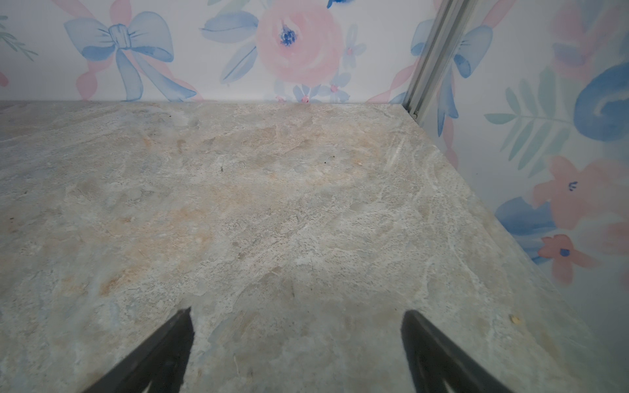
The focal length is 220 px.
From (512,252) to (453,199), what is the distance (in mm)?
70

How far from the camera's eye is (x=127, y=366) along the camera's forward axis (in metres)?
0.07

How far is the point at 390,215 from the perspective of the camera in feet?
0.79

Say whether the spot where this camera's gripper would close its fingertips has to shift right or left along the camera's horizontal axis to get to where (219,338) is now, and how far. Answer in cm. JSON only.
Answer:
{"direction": "left", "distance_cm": 5.5}

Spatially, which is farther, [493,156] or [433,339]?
[493,156]

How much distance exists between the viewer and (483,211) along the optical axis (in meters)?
0.25

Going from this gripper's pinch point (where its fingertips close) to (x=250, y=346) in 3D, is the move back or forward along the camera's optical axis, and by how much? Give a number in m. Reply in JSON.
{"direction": "forward", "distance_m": 0.062}

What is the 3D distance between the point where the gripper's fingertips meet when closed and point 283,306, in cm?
8.6

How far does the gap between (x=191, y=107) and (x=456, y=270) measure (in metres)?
0.41

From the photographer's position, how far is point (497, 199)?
30.8 cm

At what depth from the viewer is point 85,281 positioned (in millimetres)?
177

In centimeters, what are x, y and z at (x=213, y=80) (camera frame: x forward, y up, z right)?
(38.8, 19.2, -14.9)

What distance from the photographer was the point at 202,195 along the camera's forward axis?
9.52 inches

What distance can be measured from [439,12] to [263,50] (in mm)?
290

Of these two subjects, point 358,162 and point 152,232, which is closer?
point 152,232

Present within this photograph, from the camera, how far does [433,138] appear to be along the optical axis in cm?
42.0

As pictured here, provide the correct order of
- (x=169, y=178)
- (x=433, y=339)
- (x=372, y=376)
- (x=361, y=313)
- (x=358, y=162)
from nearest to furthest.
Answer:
(x=433, y=339)
(x=372, y=376)
(x=361, y=313)
(x=169, y=178)
(x=358, y=162)

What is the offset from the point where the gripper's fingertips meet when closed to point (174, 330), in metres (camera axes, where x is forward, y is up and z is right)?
(-0.015, 0.006, -0.043)

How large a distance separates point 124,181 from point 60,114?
7.90 inches

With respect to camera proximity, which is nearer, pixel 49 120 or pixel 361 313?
pixel 361 313

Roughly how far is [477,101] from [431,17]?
0.15 meters

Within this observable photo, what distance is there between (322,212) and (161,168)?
198 millimetres

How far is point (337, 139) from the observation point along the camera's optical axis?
327 mm

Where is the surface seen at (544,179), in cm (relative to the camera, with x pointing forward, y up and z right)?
(25.5, 1.9, 28.6)

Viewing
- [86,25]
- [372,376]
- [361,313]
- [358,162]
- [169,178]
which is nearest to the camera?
[372,376]

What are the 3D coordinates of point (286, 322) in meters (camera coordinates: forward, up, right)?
(0.167, -0.089, -0.008)

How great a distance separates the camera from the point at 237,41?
0.35 metres
